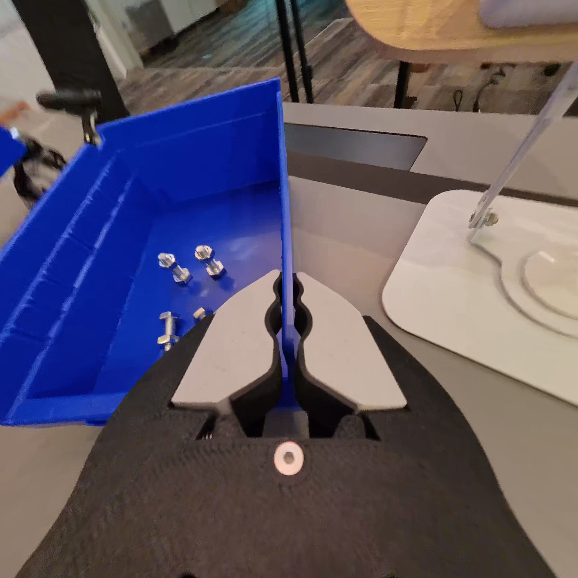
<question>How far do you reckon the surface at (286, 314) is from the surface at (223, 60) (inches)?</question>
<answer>I get 169.6 in.</answer>
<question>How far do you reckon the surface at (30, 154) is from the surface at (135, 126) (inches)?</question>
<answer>I get 17.5 in.</answer>
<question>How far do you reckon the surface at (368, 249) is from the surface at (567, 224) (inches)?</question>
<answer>I get 6.3 in.</answer>
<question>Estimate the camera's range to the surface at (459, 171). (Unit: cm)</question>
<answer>About 26.6 cm.</answer>
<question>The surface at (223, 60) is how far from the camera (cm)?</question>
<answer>It's 312.5 cm away.</answer>
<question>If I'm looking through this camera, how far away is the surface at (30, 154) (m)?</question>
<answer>0.498 m or so.</answer>
